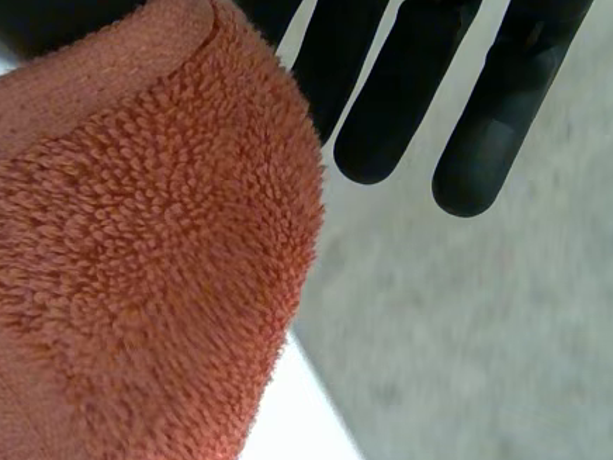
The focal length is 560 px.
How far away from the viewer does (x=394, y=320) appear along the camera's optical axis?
70.1 cm

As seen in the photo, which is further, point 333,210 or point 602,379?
point 333,210

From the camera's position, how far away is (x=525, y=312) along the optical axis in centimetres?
63.6

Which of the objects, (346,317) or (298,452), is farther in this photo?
(346,317)

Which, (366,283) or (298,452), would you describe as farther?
(366,283)

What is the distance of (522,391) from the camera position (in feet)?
2.069

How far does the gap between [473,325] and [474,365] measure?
4.5cm

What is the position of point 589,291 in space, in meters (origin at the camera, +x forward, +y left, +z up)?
(0.609, -0.307, -0.067)

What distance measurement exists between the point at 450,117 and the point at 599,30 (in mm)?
191

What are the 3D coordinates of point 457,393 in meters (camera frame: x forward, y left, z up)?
(0.660, -0.176, -0.190)

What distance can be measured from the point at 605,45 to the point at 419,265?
33.0 centimetres

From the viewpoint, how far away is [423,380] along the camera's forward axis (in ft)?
2.225

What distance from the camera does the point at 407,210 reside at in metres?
0.706

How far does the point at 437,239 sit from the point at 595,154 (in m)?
0.200

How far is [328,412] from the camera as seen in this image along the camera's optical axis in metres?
0.700

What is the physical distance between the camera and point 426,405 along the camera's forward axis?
2.213 ft

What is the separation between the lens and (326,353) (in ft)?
2.414

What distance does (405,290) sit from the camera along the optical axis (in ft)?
2.290

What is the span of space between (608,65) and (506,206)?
19.3cm

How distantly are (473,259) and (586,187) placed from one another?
0.148m

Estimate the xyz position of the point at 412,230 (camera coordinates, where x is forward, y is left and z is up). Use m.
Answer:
(0.701, -0.133, 0.001)
